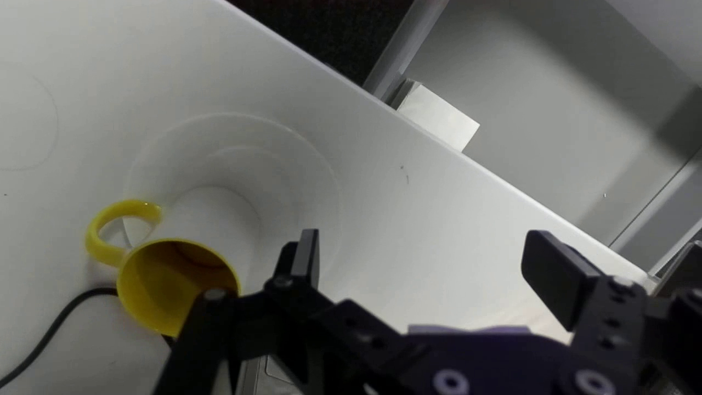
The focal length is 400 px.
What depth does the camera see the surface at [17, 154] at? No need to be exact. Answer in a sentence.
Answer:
The surface at [17, 154] appears at a camera distance of 0.32 meters.
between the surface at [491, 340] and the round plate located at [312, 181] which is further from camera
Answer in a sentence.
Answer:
Of the surface at [491, 340] and the round plate located at [312, 181], the one with the larger depth is the round plate located at [312, 181].
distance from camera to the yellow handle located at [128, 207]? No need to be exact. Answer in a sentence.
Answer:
The camera sees the yellow handle located at [128, 207] at a depth of 0.32 meters.
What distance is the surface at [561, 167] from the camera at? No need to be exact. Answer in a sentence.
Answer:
The distance between the lens and the surface at [561, 167] is 0.61 meters.
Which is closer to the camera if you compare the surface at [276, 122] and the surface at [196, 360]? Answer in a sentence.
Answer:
In the depth comparison of the surface at [276, 122] and the surface at [196, 360], the closer one is the surface at [196, 360].
